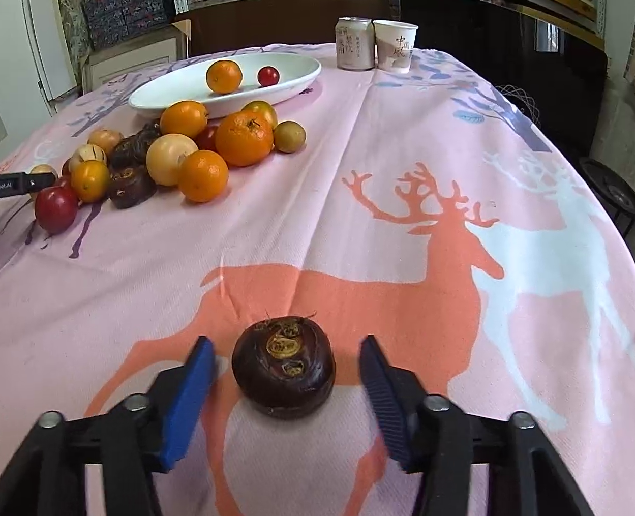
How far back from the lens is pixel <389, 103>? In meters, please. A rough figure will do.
0.31 meters, roughly.
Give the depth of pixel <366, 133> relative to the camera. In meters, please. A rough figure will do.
Depth: 0.27 meters.
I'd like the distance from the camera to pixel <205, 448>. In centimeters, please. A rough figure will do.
Its depth is about 10 centimeters.
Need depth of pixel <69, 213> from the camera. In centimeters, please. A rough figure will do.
The camera is 19 centimeters from pixel <69, 213>.
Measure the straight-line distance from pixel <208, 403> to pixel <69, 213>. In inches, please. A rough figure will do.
It's about 8 inches.
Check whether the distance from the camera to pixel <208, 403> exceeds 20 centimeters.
no
